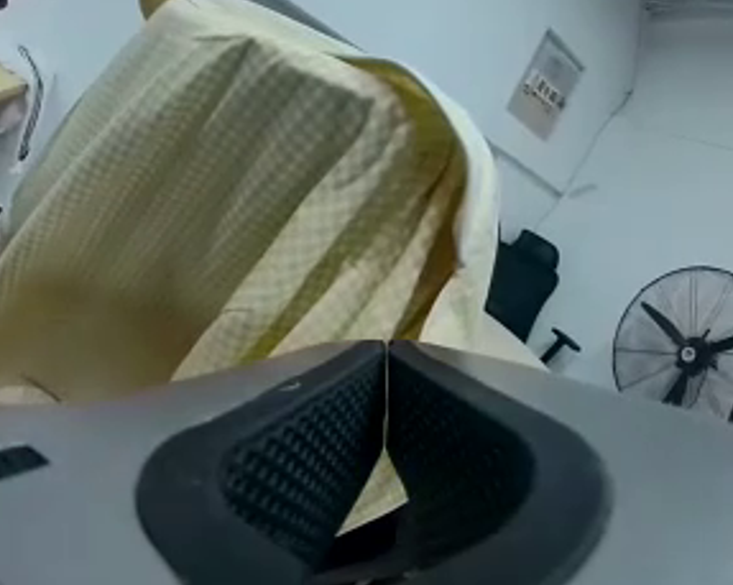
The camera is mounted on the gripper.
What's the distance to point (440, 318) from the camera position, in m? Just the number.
0.170
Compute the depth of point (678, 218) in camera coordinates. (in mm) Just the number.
1811
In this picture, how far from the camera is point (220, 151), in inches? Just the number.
6.7
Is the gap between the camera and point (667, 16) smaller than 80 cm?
no
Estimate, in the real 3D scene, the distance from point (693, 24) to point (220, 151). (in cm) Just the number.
315.1
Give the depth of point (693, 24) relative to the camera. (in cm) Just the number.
164.5
